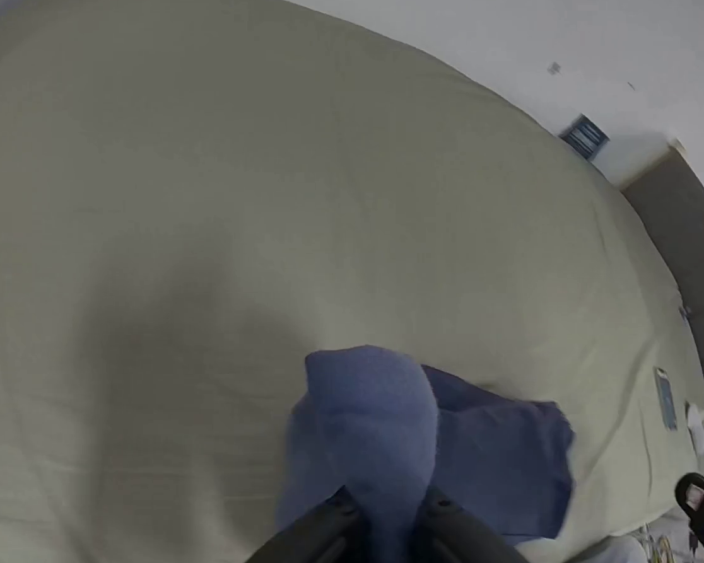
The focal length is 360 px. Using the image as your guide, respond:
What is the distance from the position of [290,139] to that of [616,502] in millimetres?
680

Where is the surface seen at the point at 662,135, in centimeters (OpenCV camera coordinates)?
(118.1, -64.6, 98.6)

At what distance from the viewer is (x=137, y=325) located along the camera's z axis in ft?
0.813

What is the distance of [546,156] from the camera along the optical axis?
0.834 m

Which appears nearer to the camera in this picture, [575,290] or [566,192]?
[575,290]

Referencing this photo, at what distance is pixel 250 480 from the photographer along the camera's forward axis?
22.3cm

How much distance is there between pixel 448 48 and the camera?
91.6 centimetres

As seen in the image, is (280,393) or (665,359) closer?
(280,393)

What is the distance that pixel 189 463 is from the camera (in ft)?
0.700

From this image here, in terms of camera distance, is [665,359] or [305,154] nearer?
[305,154]

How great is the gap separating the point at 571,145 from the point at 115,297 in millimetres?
1441

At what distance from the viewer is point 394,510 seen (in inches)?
3.37

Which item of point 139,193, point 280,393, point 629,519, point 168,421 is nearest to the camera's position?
point 168,421

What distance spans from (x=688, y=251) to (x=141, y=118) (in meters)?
1.409

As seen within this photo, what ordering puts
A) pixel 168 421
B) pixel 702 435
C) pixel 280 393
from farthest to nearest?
pixel 702 435 > pixel 280 393 > pixel 168 421

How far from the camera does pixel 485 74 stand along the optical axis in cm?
97.1

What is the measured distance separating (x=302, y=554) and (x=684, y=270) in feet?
4.332

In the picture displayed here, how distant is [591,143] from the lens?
110.7 centimetres

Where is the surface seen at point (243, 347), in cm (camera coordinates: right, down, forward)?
(-8.7, 5.0, 27.4)

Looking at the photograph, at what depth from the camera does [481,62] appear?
93.7 centimetres

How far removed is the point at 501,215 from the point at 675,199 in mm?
982

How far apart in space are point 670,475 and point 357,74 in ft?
3.301

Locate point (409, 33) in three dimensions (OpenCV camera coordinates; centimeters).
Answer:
(13.9, -73.0, 88.6)
